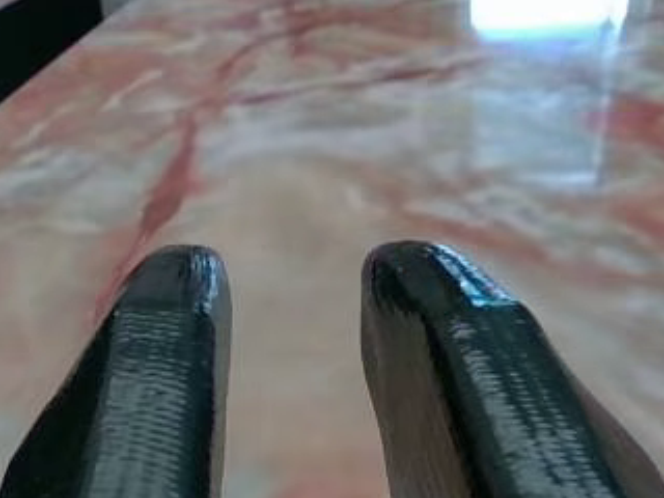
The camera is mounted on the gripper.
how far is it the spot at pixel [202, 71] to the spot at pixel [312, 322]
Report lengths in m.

approx. 0.319m

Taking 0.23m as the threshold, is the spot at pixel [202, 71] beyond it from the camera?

yes

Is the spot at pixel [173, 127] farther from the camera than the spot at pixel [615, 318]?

yes

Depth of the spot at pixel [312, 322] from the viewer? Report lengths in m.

approx. 0.302m

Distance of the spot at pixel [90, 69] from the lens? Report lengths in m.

approx. 0.596m

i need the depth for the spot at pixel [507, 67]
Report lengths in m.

approx. 0.541m

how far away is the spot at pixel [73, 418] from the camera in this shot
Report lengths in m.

approx. 0.065m

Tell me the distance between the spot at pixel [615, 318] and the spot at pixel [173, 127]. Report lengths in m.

approx. 0.276m

